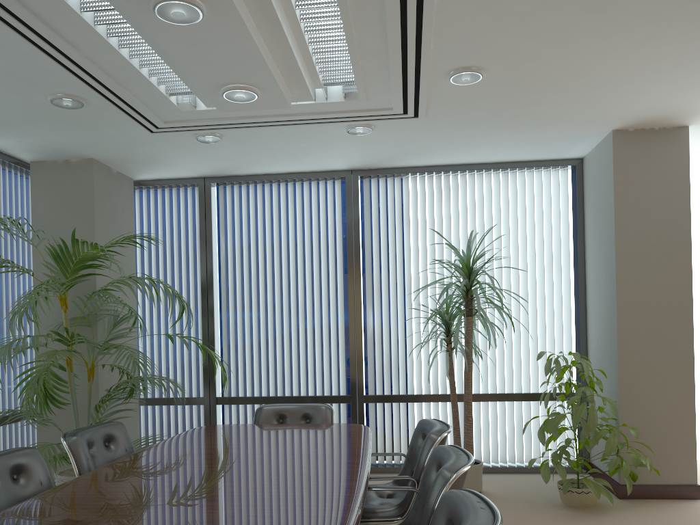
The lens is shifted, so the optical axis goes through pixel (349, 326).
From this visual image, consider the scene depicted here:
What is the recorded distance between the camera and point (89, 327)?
213 inches

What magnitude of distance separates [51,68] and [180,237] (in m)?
2.87

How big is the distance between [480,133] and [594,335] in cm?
214

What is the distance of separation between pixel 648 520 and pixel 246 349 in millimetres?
3935

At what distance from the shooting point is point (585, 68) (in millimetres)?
3733

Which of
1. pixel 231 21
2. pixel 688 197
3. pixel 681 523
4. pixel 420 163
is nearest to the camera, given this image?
pixel 231 21

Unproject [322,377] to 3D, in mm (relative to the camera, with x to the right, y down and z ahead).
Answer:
(-279, 527, 6222)

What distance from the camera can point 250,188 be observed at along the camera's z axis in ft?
20.5

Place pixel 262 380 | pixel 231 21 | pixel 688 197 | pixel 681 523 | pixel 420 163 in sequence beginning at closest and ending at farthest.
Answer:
pixel 231 21
pixel 681 523
pixel 688 197
pixel 420 163
pixel 262 380

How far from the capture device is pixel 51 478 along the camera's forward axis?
3341mm

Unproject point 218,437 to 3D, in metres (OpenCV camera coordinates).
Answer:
(-0.88, 0.75, 4.04)

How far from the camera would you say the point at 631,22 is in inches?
125

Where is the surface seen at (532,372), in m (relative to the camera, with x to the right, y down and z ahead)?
(1.81, 0.46, 5.98)

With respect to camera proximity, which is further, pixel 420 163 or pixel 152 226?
pixel 152 226

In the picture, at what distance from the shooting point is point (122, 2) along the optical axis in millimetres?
2525

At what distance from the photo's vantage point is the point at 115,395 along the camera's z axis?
475cm

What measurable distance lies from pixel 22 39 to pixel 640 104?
4030 millimetres

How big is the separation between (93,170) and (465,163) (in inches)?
137

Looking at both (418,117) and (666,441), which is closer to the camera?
(418,117)

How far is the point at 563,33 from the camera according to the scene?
328 centimetres

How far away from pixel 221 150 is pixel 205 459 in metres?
2.98

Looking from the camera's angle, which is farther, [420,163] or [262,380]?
[262,380]

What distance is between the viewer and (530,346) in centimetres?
601
